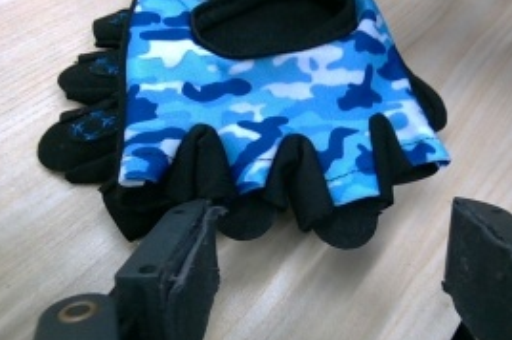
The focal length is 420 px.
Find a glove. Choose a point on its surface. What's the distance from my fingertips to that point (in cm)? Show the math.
Where the fingertips would meet: pixel (335, 224), depth ~ 11.4 cm
Glove: pixel (277, 115), depth ~ 11.6 cm
Ahead = object depth - fingertip depth = 11.6 - 11.4 = 0.2 cm
Right of the fingertips ~ -1.6 cm
Down from the fingertips ~ -3.0 cm
Total distance = sqrt(ahead**2 + right**2 + down**2) = sqrt(0.2**2 + (-1.6)**2 + (-3.0)**2) = 3.4 cm
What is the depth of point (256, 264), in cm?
11.8
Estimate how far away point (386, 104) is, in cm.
12.2
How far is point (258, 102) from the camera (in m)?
0.116
